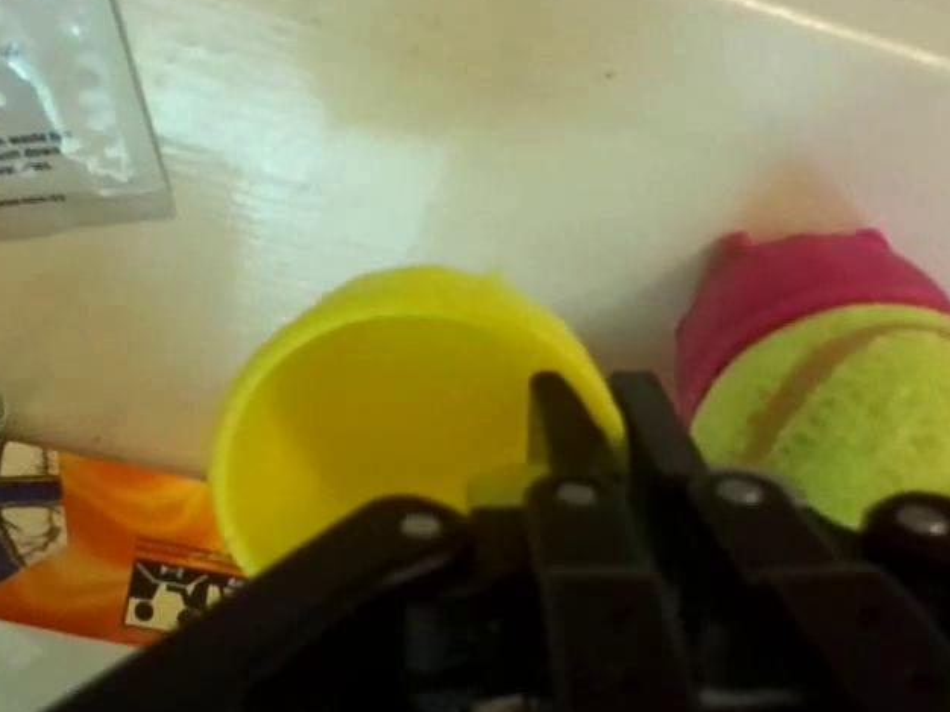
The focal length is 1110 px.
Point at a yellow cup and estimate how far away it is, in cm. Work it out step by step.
Position in the image: (377, 404)
Endpoints: (208, 475), (567, 331)
Size in pixels = √((567 - 208)² + (475 - 331)²) = 387 px
Actual size ≈ 6.0 cm
Depth = focal length · actual size / size in pixels = 1110 · 6.0 / 387 = 17.2 cm
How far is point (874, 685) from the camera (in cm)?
8.9
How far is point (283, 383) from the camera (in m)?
0.179
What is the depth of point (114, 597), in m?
0.235
